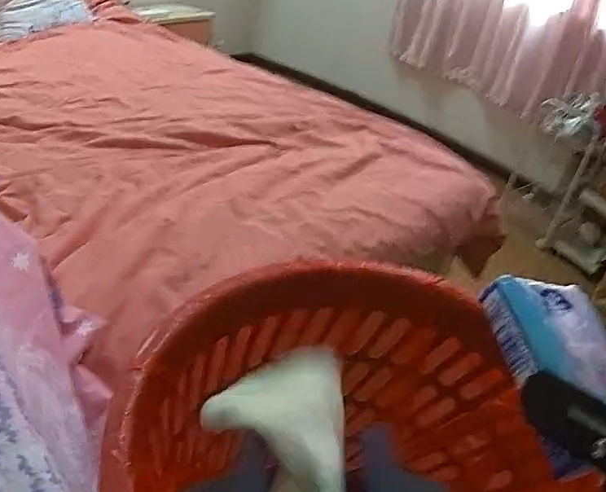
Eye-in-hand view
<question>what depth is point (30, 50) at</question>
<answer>1.448 m, roughly.</answer>
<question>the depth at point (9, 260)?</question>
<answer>Roughly 0.386 m.</answer>
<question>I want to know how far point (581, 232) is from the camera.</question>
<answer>Approximately 1.744 m.</answer>
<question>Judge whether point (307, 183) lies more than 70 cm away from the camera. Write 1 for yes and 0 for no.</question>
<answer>1</answer>
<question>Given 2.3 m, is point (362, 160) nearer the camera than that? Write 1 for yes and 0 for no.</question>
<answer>1</answer>
